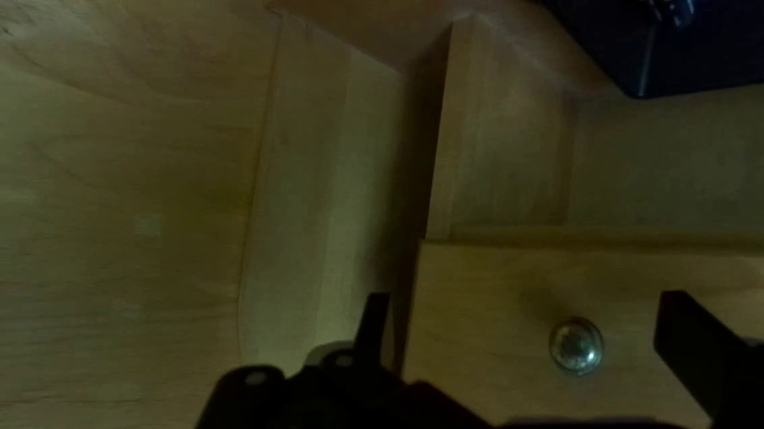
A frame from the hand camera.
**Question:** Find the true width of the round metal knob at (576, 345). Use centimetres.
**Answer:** 2

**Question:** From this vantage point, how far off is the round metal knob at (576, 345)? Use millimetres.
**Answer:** 182

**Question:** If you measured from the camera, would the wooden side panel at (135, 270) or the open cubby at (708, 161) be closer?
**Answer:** wooden side panel

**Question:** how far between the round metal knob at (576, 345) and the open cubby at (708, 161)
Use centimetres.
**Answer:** 21

